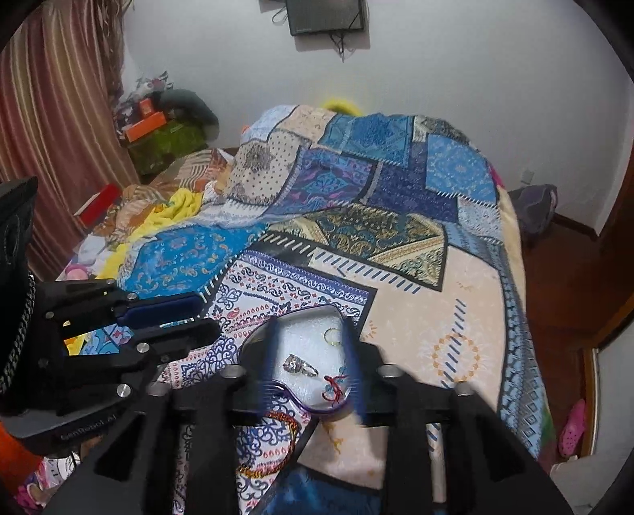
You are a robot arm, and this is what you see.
Question: checking depth order, pixel (180, 400) or pixel (443, 325) nearer the camera?
Answer: pixel (180, 400)

Question: Depth of pixel (396, 258) from the viewer, in centimeters? Leave out the unit.
Answer: 29.1

Question: Which of pixel (234, 204) and pixel (518, 296) is at the greater distance from the camera?
Answer: pixel (234, 204)

Question: Pixel (506, 218) from pixel (134, 324), distance, in centimeters? Leave out the unit.
Answer: 68.8

Question: Please give distance of pixel (443, 325) from pixel (396, 258). I need it in centimeters. Leave out the unit.
Answer: 9.8

Question: Tell me how far into the scene pixel (134, 324) sits, measured from the camera. I need it in centimeters. Leave out the unit.
Answer: 11.8

Question: What's the range from the camera to pixel (506, 218), in centimeters? Leave out the unit.
Answer: 47.3

